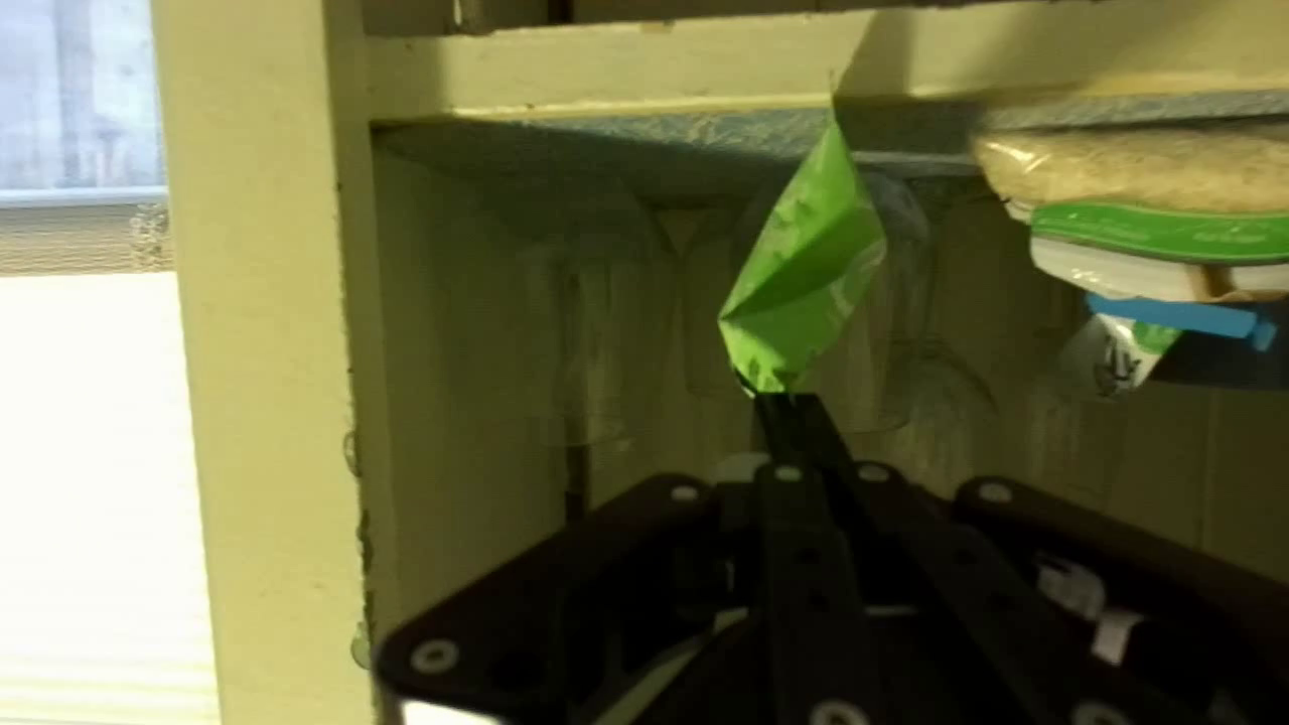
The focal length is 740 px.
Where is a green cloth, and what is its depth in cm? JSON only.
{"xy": [806, 272], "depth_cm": 16.4}
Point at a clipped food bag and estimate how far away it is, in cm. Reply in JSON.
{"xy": [1168, 232], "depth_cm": 23.6}
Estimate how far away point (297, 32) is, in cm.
18.2
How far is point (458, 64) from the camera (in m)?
0.200
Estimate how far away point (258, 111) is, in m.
0.185
